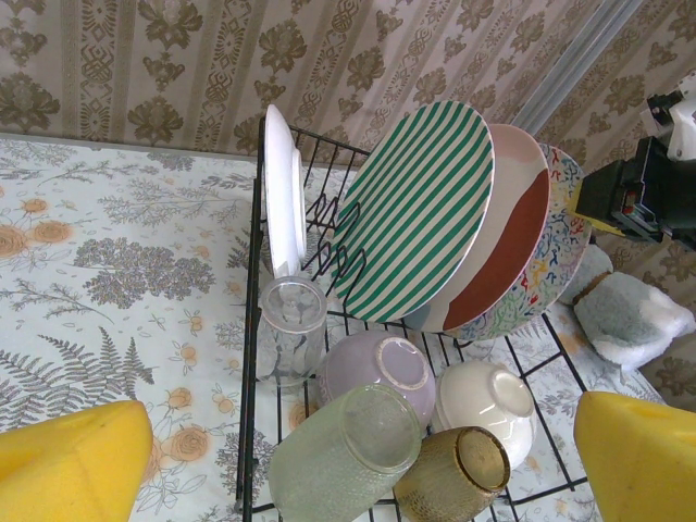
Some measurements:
Gust hitting the patterned plate @ column 568, row 234 on its centre-facing side: would it move right or left in the photo?
=> right
If the amber cup were knocked straight sideways toward the farther of the photo's left and right edges, which edge would it head for, left or right?
=> left
